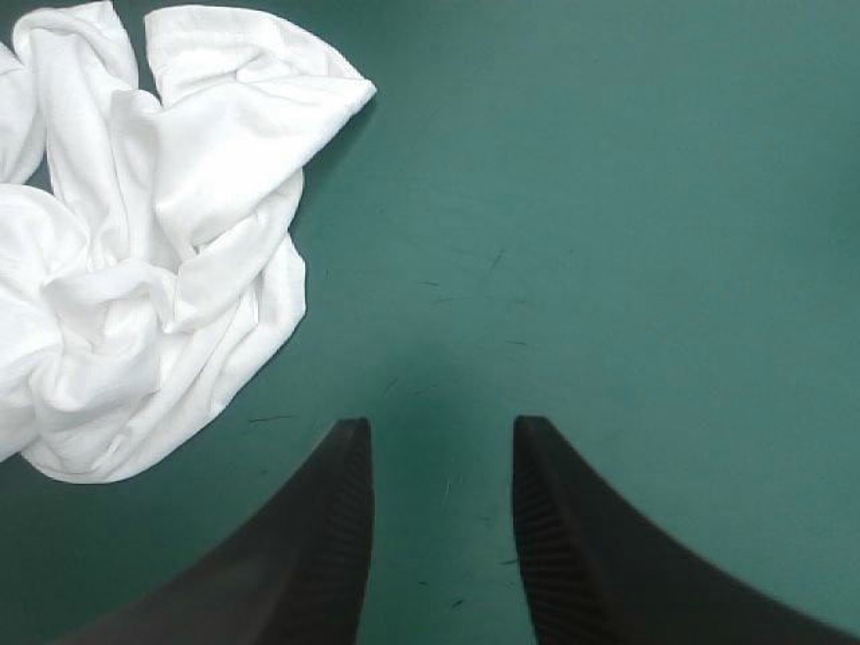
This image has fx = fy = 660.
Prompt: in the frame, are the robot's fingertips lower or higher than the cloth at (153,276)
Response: Lower

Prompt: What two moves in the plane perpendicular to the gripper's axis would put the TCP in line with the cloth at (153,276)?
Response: 5.0 inches to the left / 1.1 inches down

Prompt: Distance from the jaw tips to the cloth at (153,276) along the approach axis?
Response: Roughly 7.2 inches

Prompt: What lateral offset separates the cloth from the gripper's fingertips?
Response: 5.0 inches to the left

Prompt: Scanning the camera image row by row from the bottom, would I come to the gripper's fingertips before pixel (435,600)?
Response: No

